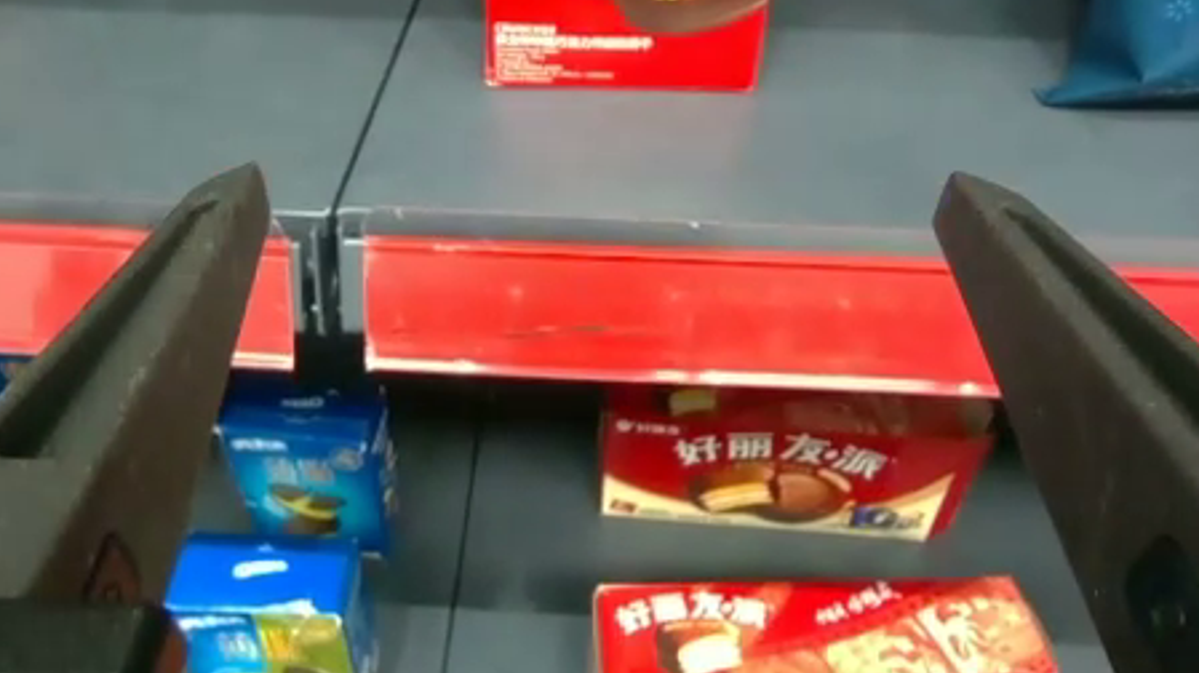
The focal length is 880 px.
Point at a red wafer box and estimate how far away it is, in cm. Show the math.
Pixel: (714, 634)
Endpoints: (596, 632), (1042, 632)
Apparent size = 1042 - 596 = 446 px
True size ≈ 25.8 cm
Distance = focal length · true size / apparent size = 880 · 25.8 / 446 = 50.9 cm
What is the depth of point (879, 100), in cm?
34.0
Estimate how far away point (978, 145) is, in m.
0.315
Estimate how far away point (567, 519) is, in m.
0.678
